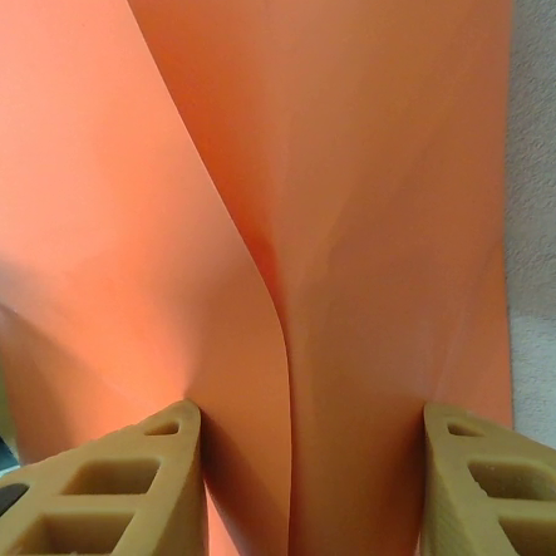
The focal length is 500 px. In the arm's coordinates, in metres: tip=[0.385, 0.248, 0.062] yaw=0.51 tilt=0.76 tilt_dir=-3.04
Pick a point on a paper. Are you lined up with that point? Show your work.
Paper: at (334, 84)
Where the gripper would land if it went straight down: (319, 430)
Offset right in the image: about 0.005 m
Offset up in the image: about 0.062 m
Image right, in the arm's axes = (cos(yaw), sin(yaw)) = (cos(0.51), sin(0.51)) = (0.873, 0.488)
Image up, in the arm's axes = (-sin(yaw), cos(yaw)) = (-0.488, 0.873)
Move = offset right * image right + offset up * image up = 0.005 * (0.873, 0.488) + 0.062 * (-0.488, 0.873) = (-0.026, 0.057) m
Target = tip + move = (0.385, 0.248) + (-0.026, 0.057) = (0.359, 0.305) m
Length of the move = sqrt((-0.026)^2 + 0.057^2) = 0.063 m
Lined up (within 0.02 m)? 0.063 >= 0.02, so no
